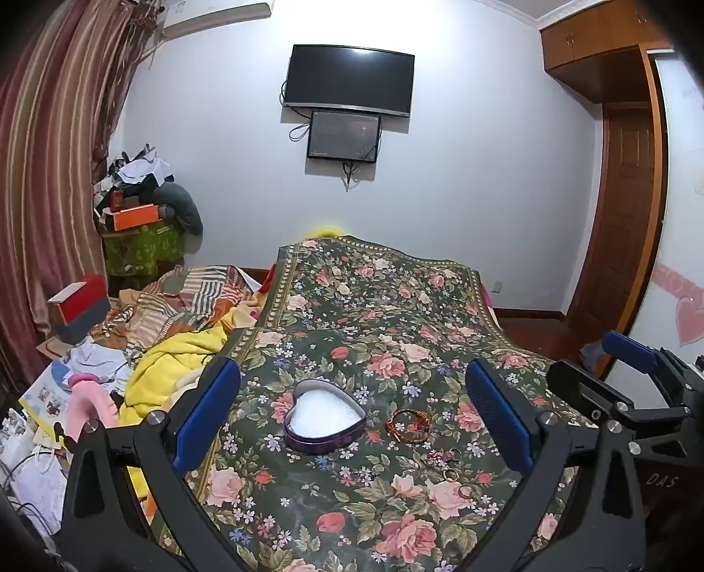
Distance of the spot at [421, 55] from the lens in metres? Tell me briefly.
Maybe 1.19 m.
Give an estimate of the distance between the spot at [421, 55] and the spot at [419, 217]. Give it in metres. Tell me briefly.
My estimate is 1.09 m.
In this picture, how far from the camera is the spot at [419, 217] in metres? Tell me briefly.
Estimated at 1.60 m.
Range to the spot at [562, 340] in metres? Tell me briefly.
About 1.63 m.
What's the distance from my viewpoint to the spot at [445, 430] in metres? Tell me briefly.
Maybe 0.32 m.
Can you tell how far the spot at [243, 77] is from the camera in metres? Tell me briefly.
Somewhere near 1.21 m.
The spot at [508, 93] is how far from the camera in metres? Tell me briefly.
I'd estimate 1.26 m.
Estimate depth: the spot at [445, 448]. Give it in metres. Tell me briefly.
0.29 m, roughly.
